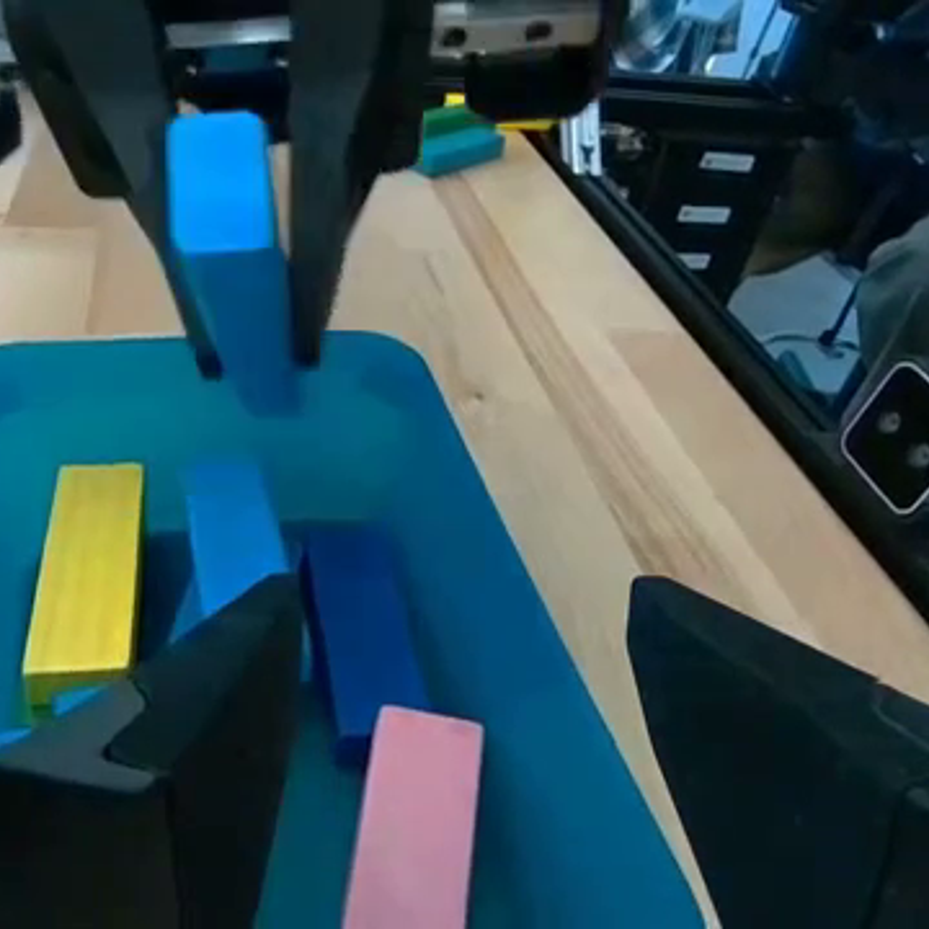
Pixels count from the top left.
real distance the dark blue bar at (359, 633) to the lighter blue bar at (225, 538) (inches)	1.8
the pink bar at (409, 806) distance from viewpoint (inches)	6.8
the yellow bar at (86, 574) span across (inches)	0.9
